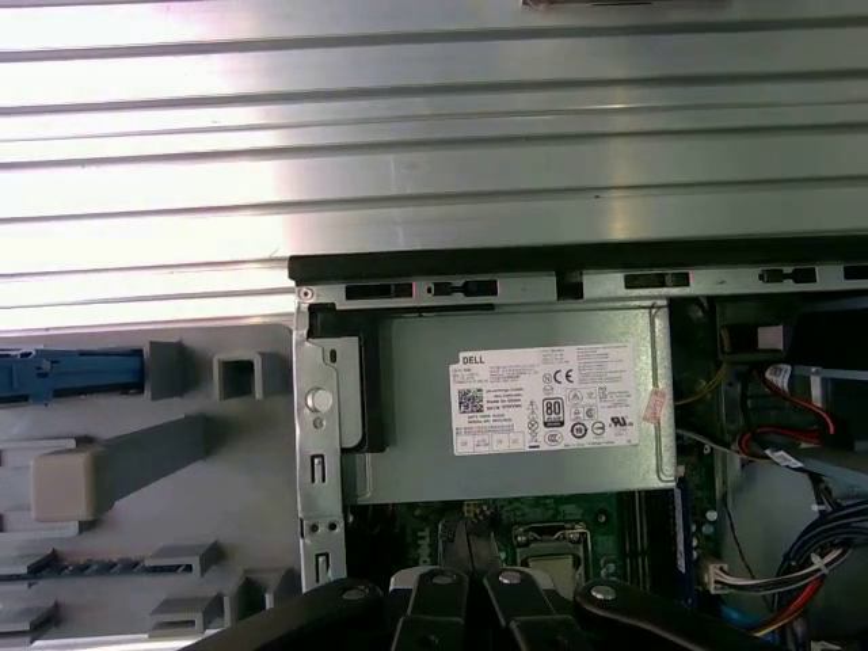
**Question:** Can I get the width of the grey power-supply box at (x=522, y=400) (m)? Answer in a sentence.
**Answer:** The grey power-supply box at (x=522, y=400) is roughly 0.077 m across.

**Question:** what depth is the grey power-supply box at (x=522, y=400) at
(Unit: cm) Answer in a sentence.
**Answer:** The grey power-supply box at (x=522, y=400) is at a depth of 22.2 cm.

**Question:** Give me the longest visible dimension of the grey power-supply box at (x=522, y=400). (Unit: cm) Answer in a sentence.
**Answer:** The real-world length of the grey power-supply box at (x=522, y=400) comes to approximately 11.3 cm.

